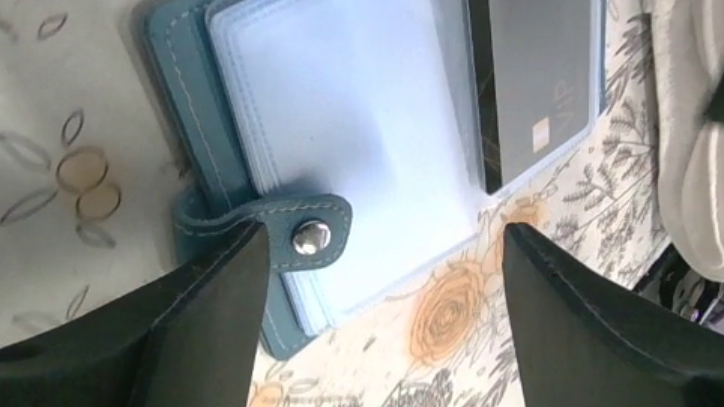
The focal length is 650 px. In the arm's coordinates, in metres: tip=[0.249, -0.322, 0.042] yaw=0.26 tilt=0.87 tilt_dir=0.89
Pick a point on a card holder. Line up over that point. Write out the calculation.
Card holder: at (316, 56)
Spot straight below the gripper: (340, 202)
Offset right in the image: about -0.005 m
Offset up in the image: about 0.037 m
Image right, in the arm's axes = (cos(yaw), sin(yaw)) = (cos(0.26), sin(0.26)) = (0.966, 0.257)
Image up, in the arm's axes = (-sin(yaw), cos(yaw)) = (-0.257, 0.966)
Move = offset right * image right + offset up * image up = -0.005 * (0.966, 0.257) + 0.037 * (-0.257, 0.966) = (-0.014, 0.034) m
Target = tip + move = (0.249, -0.322) + (-0.014, 0.034) = (0.235, -0.288) m
Distance to move = sqrt((-0.014)^2 + 0.034^2) = 0.037 m
Lined up before moving (within 0.02 m)? 0.037 >= 0.02, so no
